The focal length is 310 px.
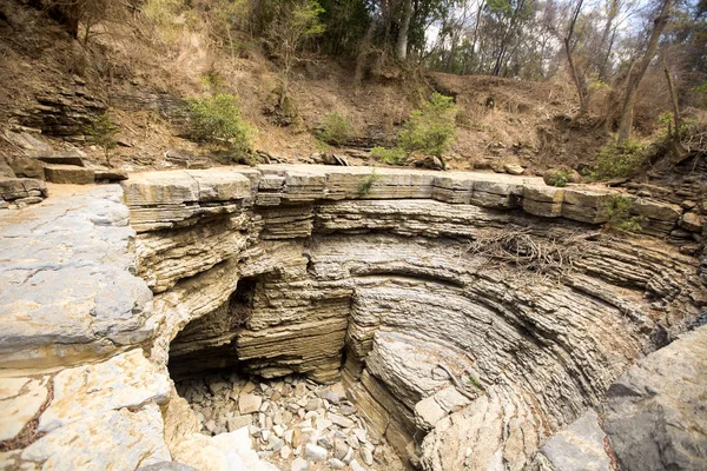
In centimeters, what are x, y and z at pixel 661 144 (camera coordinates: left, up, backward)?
(-586, 174, -581)

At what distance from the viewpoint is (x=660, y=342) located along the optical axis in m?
3.65

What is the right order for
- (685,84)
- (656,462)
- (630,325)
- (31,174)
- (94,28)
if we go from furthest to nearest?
(685,84) > (94,28) > (630,325) > (31,174) > (656,462)

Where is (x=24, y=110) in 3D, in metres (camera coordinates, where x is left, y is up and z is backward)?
(5.24, 2.00, -4.87)

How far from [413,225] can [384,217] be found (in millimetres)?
596

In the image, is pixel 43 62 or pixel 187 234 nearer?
pixel 187 234

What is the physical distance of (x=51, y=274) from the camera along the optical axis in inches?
67.4

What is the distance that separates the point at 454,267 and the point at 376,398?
2.85 m

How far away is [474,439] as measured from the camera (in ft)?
13.0

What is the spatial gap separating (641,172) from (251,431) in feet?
28.9

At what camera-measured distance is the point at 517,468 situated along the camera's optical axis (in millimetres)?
3412

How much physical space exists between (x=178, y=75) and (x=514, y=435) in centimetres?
978

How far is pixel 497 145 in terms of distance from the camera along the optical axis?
1059 cm

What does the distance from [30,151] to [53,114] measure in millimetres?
1560

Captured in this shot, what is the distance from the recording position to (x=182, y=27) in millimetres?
8305

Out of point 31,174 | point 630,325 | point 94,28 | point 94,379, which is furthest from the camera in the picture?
point 94,28

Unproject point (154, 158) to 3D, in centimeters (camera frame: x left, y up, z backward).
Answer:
(361, 140, -555)

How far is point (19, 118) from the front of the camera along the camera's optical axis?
15.8ft

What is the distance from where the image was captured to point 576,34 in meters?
13.4

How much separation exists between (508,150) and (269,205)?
9.04 metres

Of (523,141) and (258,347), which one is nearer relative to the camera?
(258,347)

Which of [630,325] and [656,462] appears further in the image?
[630,325]

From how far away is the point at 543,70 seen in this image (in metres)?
15.6
